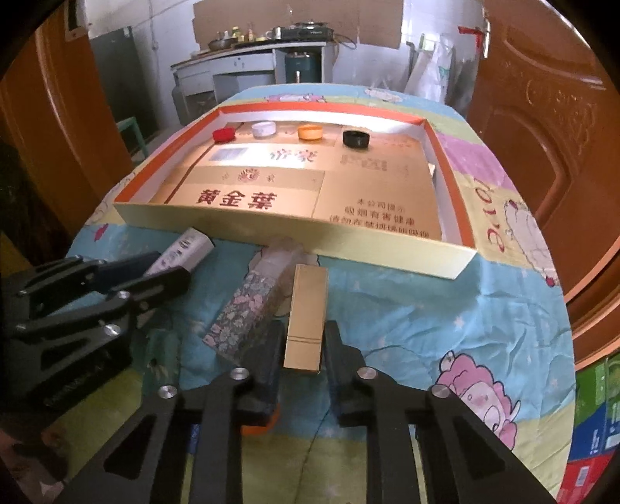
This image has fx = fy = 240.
### Estimate depth: the spot at pixel <231, 352>. Roughly is fine. Answer in a sentence.
Relative to the camera, the spot at pixel <231, 352> sits at a depth of 11 centimeters.

### Is the camera more than 30 centimeters away from the spot at pixel <299, 253>?
no

### depth from camera for the spot at pixel <180, 165>
Roughly is fine. Answer in a sentence.
The photo places the spot at pixel <180, 165> at a depth of 24 centimeters.

### Work out whether the spot at pixel <251, 67> or the spot at pixel <282, 246> is the more distant one. Answer in a sentence.
Given the spot at pixel <251, 67> and the spot at pixel <282, 246>, the farther one from the lens is the spot at pixel <251, 67>.

